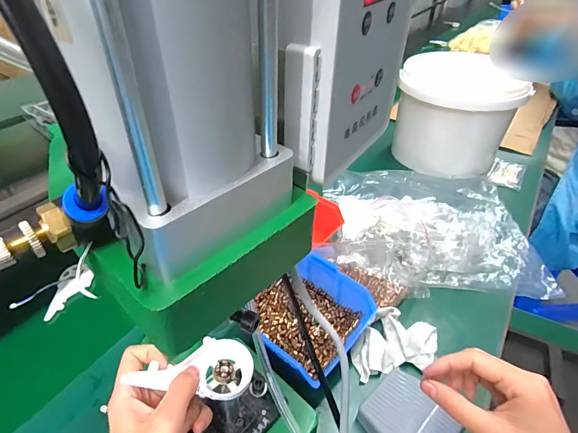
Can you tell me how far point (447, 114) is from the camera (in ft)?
2.18

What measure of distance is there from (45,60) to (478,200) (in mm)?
725

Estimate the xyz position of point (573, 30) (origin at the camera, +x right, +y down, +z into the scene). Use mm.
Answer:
(743, -489, 982)

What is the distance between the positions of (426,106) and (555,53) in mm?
634

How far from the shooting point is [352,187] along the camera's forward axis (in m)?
0.70

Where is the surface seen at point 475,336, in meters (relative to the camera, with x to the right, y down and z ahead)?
(0.229, 0.148, 0.455)

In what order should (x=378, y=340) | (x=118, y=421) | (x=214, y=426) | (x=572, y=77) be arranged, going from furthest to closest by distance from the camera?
(x=572, y=77)
(x=378, y=340)
(x=214, y=426)
(x=118, y=421)

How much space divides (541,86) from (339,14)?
1.32 meters

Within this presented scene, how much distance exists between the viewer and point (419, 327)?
0.43 m

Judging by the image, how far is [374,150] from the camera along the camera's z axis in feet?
2.56

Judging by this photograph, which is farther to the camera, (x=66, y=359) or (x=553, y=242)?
(x=553, y=242)

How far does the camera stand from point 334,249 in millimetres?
466

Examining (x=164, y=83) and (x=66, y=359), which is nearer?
(x=164, y=83)

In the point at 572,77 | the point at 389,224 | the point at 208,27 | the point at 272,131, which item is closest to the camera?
the point at 208,27

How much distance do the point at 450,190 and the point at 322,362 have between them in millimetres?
469

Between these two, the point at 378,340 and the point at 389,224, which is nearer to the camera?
the point at 378,340

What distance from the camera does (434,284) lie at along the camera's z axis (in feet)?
1.73

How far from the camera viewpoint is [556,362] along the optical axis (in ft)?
2.21

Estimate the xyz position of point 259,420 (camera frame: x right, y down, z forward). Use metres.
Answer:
(-0.027, 0.185, 0.321)

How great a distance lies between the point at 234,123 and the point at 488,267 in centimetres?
54.8

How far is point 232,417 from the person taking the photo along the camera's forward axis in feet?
1.03

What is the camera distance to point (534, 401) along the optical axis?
252 mm

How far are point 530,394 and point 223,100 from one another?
0.28m
